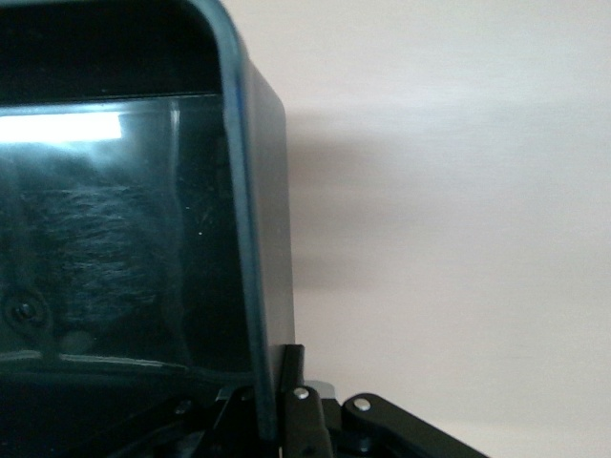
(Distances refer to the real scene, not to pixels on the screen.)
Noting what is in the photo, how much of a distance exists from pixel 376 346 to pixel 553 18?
272mm

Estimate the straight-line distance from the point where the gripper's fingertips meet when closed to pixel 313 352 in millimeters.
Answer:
172

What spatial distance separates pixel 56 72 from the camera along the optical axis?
0.159m

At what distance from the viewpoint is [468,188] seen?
275mm

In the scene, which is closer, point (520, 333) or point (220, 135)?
point (220, 135)

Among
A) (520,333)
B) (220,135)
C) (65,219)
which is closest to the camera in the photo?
(220,135)

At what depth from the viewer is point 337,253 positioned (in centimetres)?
30.2

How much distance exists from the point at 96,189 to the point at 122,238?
0.033 meters

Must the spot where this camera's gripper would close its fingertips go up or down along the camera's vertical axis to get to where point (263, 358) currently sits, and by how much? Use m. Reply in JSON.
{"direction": "up", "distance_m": 0.023}

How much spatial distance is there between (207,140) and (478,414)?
12.44 inches

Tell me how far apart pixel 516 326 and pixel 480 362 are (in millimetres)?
42

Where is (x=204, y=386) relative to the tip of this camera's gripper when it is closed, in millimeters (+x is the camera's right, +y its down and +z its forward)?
(-58, 44, 81)

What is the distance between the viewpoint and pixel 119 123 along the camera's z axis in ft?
0.685

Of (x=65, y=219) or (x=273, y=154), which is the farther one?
(x=65, y=219)

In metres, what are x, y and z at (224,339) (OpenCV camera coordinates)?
(-0.054, 0.071, 0.241)

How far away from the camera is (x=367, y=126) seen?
0.900 feet

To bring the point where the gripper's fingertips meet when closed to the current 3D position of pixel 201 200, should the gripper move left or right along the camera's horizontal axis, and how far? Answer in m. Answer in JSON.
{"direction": "left", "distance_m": 0.052}

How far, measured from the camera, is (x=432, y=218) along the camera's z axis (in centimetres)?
28.4

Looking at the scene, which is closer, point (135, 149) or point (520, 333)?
point (135, 149)

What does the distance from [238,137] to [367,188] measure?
21.0 centimetres

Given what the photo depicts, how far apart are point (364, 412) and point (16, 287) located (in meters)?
0.256

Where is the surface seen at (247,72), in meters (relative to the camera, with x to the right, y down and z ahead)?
(-0.014, -0.037, 0.086)

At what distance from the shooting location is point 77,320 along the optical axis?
0.250m

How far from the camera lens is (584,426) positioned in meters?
0.309

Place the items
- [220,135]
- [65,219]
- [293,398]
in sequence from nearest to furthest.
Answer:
[293,398]
[220,135]
[65,219]

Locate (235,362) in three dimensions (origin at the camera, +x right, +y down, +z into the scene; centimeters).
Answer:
(-4.7, 8.6, 24.0)

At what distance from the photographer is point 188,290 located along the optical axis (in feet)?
0.777
